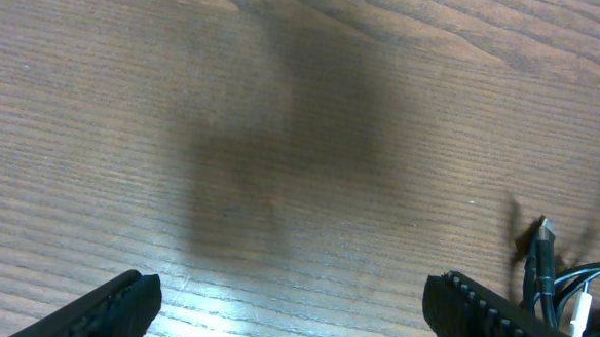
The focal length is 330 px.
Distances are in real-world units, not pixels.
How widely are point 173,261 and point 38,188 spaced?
0.078 m

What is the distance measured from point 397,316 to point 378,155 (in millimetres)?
88

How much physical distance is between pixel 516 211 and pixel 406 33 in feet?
0.397

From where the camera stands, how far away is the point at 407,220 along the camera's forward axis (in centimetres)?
18.5

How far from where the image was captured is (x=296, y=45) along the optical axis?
18.9 centimetres

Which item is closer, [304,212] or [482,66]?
[304,212]

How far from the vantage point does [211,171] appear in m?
0.177

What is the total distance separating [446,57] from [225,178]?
14.6 centimetres

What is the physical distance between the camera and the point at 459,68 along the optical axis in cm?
19.8

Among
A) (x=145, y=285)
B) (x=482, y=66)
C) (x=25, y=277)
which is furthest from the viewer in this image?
(x=482, y=66)

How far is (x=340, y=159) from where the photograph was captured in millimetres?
185

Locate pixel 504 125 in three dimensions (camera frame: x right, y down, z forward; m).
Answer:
(0.120, -0.025, 0.197)

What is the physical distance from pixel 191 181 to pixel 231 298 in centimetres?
6.4

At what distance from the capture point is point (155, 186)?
17.3cm

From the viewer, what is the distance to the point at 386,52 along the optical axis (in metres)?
0.194

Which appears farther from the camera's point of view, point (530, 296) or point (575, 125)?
point (575, 125)

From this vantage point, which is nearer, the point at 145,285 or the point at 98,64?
the point at 145,285

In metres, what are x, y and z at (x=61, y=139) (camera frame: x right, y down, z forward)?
(-0.125, -0.015, 0.171)

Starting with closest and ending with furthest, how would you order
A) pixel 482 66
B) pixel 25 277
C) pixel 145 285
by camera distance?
pixel 145 285
pixel 25 277
pixel 482 66

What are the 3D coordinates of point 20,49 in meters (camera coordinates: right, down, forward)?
(-0.148, -0.063, 0.173)

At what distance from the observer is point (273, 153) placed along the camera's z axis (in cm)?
18.1

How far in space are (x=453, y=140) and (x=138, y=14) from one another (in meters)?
0.190

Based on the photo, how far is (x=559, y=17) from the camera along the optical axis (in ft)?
0.685
